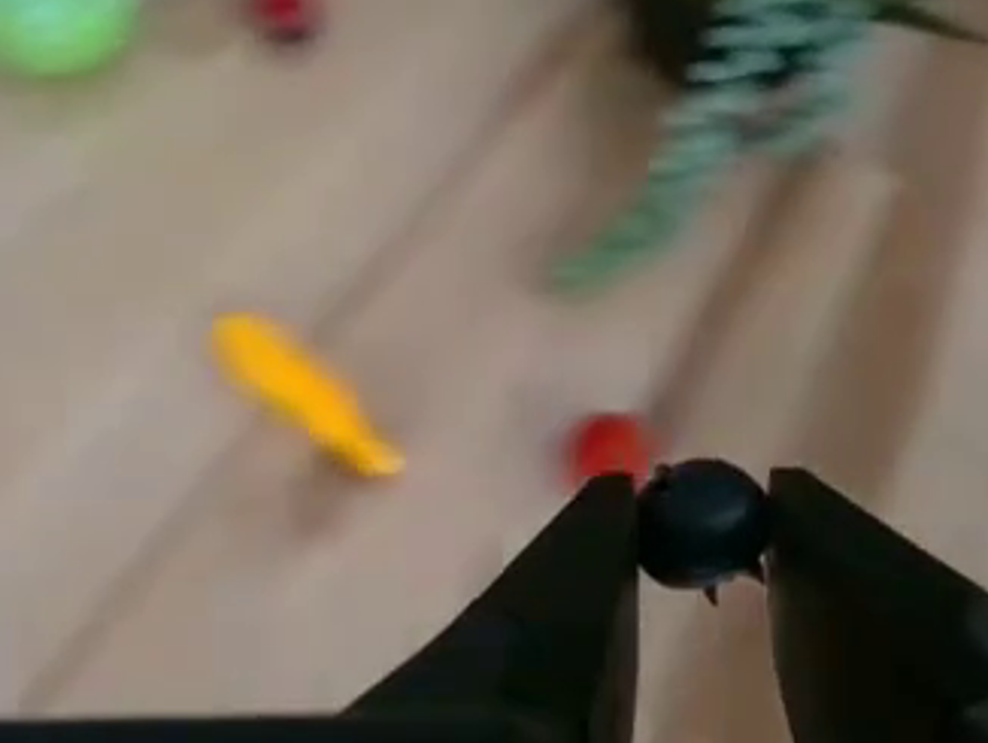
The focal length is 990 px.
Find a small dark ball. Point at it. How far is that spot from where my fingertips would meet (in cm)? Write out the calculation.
Where the fingertips would meet: at (715, 512), depth ~ 10.9 cm
Small dark ball: at (704, 504), depth ~ 10.1 cm
Forward = object depth - fingertip depth = 10.1 - 10.9 = -0.8 cm
Right of the fingertips ~ -0.2 cm
Down from the fingertips ~ -0.2 cm
Straight-line distance = sqrt(forward**2 + right**2 + down**2) = sqrt((-0.8)**2 + (-0.2)**2 + (-0.2)**2) = 0.8 cm
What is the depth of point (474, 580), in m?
0.275
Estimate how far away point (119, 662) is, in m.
0.241
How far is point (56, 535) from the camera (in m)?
0.249
